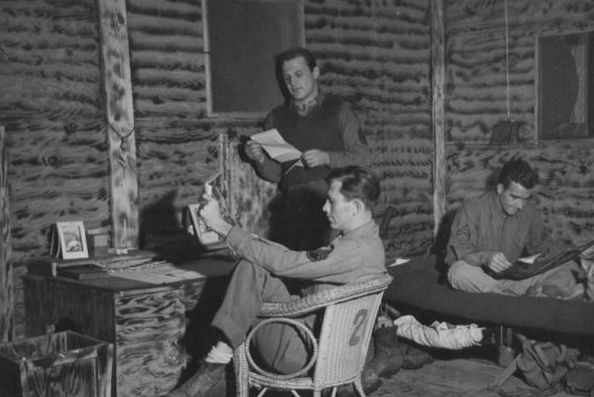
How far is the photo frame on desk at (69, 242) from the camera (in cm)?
581.2
